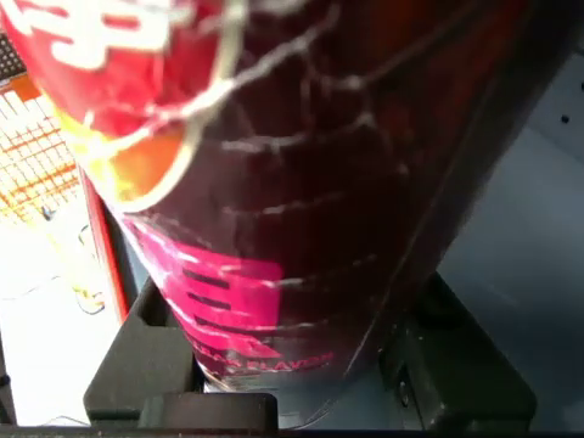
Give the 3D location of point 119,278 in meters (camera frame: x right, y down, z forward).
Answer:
(-0.107, 0.037, 0.239)

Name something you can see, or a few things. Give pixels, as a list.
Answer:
- orange cart (5, 145)

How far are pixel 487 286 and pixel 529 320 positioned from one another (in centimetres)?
2.6

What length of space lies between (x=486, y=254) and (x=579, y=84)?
0.119 metres

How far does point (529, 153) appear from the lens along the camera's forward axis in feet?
0.960

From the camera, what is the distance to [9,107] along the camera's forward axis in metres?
0.601

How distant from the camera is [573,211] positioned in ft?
0.859

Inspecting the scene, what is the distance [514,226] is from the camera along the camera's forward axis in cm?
25.9

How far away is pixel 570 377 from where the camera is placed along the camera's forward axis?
0.673 feet

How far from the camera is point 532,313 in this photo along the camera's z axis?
22.5cm

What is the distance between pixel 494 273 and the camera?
0.789 ft

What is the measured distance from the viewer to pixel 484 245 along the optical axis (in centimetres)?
25.2

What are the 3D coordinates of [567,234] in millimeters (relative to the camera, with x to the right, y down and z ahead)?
(165, 9, 253)

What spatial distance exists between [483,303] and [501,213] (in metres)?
0.068
